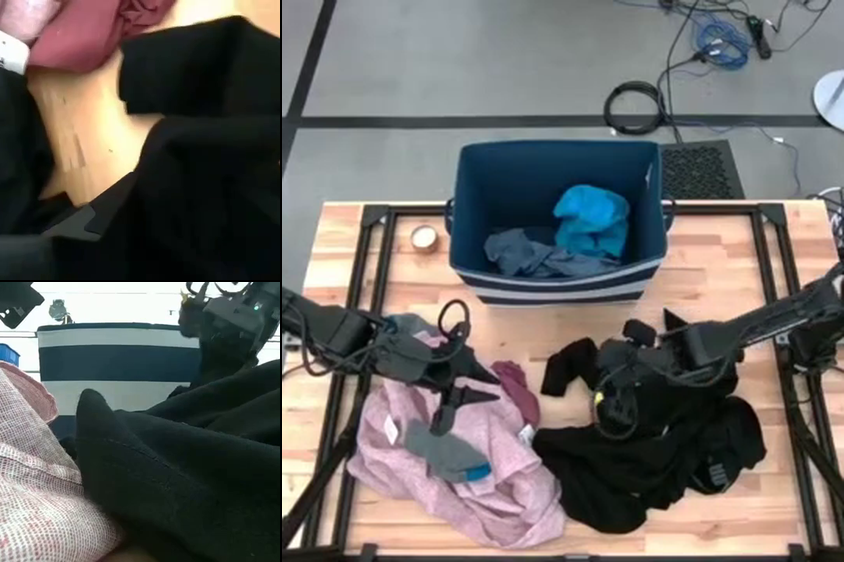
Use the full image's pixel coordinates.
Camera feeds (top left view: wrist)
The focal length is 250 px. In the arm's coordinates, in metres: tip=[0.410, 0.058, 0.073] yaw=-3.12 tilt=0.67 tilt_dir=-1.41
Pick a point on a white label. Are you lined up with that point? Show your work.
White label: at (0, 51)
Spot straight below the gripper: (184, 185)
Error right in the picture ≈ -0.140 m
Error up in the picture ≈ 0.110 m
Picture right, in the arm's axes = (cos(yaw), sin(yaw)) = (cos(-3.12), sin(-3.12)) = (-1.000, -0.022)
Picture up, in the arm's axes = (-sin(yaw), cos(yaw)) = (0.022, -1.000)
Move = error right × picture right + error up × picture up = -0.140 × (-1.000, -0.022) + 0.110 × (0.022, -1.000) = (0.142, -0.107) m
Target = tip + move = (0.410, 0.058) + (0.142, -0.107) = (0.552, -0.049) m
Distance to move = √(0.142² + (-0.107)²) = 0.178 m
Lined up (within 0.02 m)? 0.178 ≥ 0.02, so no
